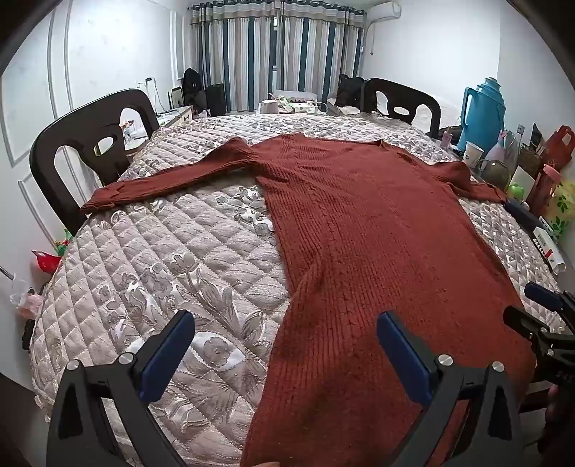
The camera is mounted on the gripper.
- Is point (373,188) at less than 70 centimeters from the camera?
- Yes
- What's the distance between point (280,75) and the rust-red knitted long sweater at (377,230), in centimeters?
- About 442.6 centimeters
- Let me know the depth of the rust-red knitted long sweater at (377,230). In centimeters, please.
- About 22.9 centimeters
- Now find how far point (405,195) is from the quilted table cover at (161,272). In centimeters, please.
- About 32.9 centimeters
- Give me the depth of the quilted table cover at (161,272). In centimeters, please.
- About 18.9 centimeters
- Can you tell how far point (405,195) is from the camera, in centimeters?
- About 28.7 centimeters
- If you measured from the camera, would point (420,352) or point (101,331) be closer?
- Point (420,352)
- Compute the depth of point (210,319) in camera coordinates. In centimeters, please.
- About 16.1 centimeters
